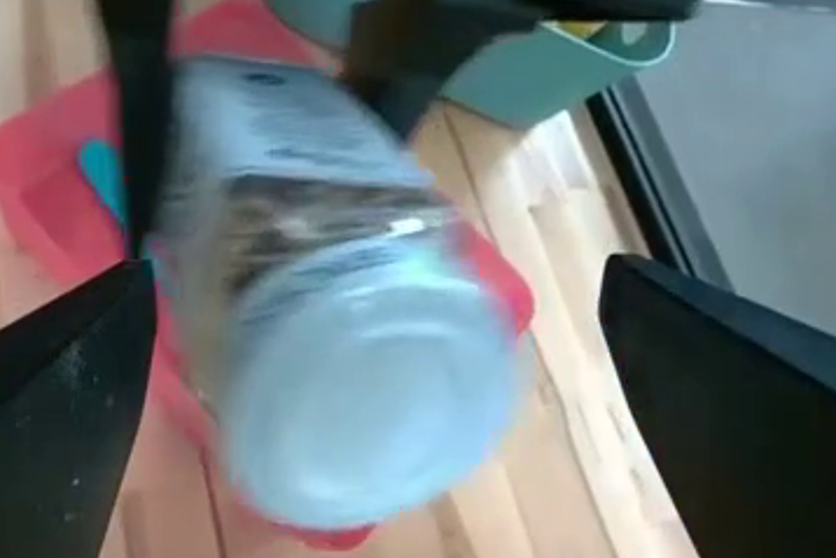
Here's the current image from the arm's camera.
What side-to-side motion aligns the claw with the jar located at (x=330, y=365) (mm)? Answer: left by 11
